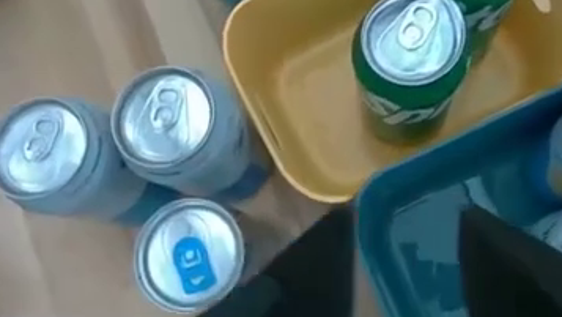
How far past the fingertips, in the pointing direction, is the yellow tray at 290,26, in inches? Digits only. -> 10.6
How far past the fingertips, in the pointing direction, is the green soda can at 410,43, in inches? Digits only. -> 6.4
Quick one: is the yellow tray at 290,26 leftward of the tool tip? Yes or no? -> yes
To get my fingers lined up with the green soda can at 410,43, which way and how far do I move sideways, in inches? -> right: 0.6
